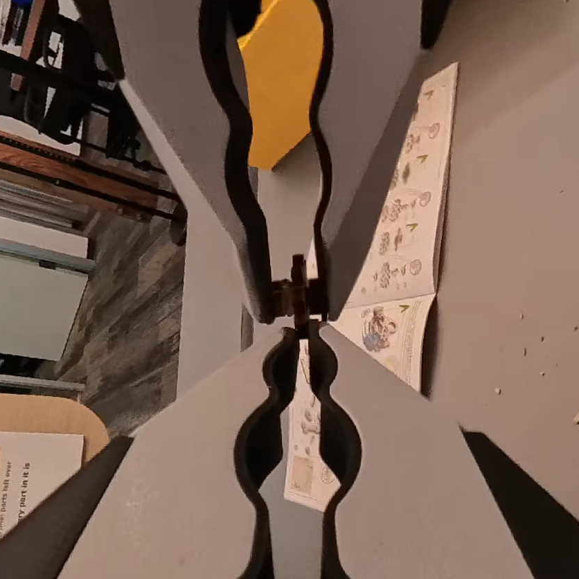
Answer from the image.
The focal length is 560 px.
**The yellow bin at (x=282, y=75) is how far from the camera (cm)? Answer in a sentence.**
The yellow bin at (x=282, y=75) sits 46 cm from the camera.

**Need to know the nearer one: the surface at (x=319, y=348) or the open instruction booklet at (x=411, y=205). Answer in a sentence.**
For the surface at (x=319, y=348) versus the open instruction booklet at (x=411, y=205), closer to the camera is the surface at (x=319, y=348).

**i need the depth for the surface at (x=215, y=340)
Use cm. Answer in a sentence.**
Along the camera's viewing axis, the surface at (x=215, y=340) is 61 cm out.

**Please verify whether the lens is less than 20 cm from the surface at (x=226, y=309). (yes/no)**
no

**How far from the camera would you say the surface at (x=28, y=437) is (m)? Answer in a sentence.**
In camera coordinates, the surface at (x=28, y=437) has a depth of 0.43 m.

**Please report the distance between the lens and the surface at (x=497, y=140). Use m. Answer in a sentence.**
The surface at (x=497, y=140) has a depth from the camera of 0.34 m.

